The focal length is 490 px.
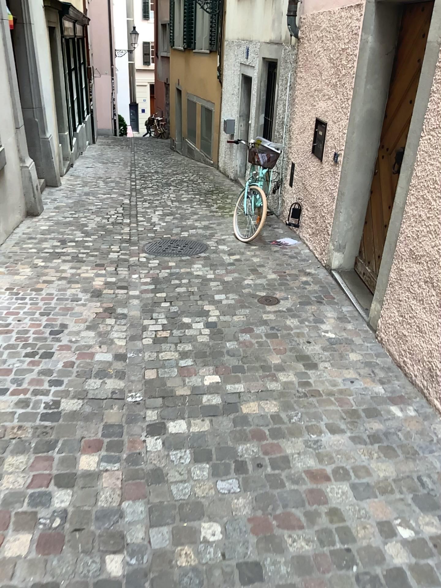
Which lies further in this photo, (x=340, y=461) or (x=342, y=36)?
(x=342, y=36)

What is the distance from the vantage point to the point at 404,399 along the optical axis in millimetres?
2688

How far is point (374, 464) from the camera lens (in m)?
2.20

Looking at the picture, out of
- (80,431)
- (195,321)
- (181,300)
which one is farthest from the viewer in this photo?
(181,300)

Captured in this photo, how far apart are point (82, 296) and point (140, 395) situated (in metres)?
1.46

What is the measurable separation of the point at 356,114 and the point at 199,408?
2.74 meters

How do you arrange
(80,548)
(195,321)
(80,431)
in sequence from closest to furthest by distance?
(80,548) → (80,431) → (195,321)

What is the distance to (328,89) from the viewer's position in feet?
14.2

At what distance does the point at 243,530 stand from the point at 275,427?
2.13 ft

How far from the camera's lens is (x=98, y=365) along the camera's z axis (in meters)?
2.95

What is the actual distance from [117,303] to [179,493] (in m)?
2.03

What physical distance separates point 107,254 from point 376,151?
8.67 ft

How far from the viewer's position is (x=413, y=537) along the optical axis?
1.84m

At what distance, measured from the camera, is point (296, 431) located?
95.0 inches

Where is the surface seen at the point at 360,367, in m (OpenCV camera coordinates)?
(0.87, 0.49, 3.01)

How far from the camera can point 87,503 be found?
1.97 meters

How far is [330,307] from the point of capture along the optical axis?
12.5 ft

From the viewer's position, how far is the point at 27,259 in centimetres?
463

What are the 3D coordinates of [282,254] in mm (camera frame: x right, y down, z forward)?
(632, -328, 4918)

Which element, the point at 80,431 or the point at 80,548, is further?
the point at 80,431

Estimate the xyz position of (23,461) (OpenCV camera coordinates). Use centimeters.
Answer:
(-86, 76, 214)

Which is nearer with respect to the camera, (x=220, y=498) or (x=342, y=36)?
(x=220, y=498)

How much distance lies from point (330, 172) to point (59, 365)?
2.88 m
